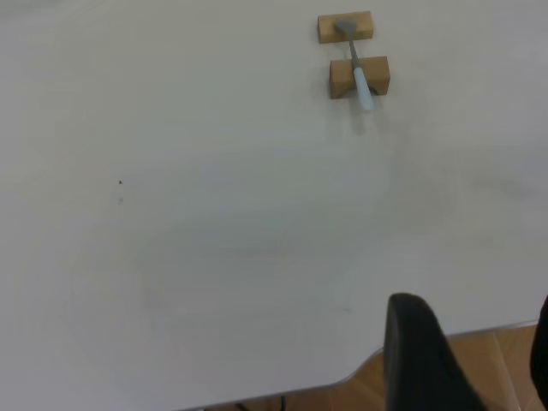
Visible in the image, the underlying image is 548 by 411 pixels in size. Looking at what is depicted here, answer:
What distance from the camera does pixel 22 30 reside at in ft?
2.100

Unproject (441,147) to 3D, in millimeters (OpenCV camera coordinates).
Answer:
(165, -66, 538)

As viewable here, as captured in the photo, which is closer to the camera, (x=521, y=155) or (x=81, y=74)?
(x=521, y=155)

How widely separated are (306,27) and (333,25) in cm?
3.3

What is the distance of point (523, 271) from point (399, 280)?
11.1 centimetres

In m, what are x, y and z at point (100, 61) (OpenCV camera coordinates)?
(-0.207, -0.175, 0.612)

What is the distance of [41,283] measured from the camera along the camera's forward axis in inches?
19.51

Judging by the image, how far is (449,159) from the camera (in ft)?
1.743

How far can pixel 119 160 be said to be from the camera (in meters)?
0.551

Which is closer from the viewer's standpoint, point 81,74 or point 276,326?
point 276,326

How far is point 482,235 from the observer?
1.619 feet

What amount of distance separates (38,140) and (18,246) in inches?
4.81

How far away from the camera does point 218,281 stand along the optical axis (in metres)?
0.487

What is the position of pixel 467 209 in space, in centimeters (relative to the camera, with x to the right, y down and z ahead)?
(18.0, -0.2, 50.6)

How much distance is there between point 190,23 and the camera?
0.631 m

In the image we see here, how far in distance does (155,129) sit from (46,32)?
0.206 meters

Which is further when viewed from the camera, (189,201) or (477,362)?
(477,362)

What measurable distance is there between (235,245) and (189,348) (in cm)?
10.3

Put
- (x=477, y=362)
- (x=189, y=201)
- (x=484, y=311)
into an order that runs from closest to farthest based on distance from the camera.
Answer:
(x=484, y=311)
(x=189, y=201)
(x=477, y=362)

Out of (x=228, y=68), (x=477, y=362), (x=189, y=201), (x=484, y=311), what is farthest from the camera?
(x=477, y=362)

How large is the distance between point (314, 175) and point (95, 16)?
13.60 inches

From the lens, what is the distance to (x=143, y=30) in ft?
2.066

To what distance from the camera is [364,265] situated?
0.487 metres
